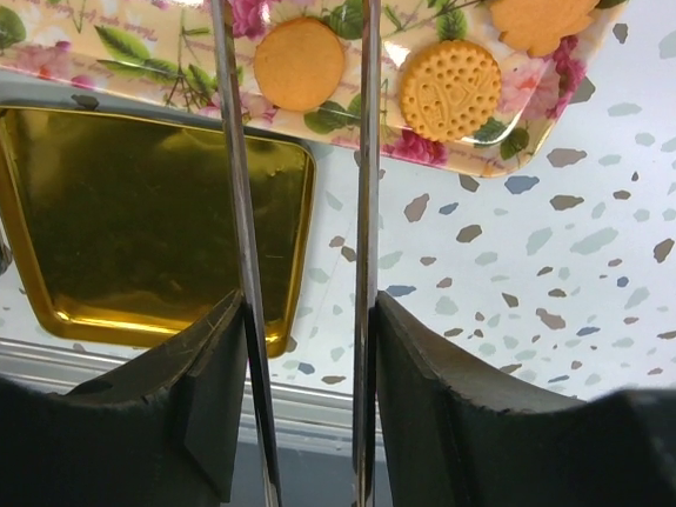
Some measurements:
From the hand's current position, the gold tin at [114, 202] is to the left.
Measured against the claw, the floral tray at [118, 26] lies left.
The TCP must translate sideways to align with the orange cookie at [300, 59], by 0.5 centimetres to the left.
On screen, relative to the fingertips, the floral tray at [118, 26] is higher.
